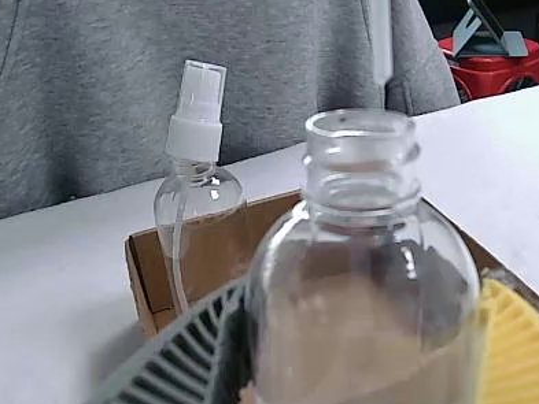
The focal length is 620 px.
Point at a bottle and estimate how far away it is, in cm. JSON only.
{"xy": [199, 200], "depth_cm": 28.8}
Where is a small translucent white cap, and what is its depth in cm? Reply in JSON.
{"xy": [196, 129], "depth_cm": 27.7}
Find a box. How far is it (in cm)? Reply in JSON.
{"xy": [147, 273], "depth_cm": 35.3}
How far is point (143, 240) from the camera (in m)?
0.346
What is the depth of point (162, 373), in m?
0.094
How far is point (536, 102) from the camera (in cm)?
63.2
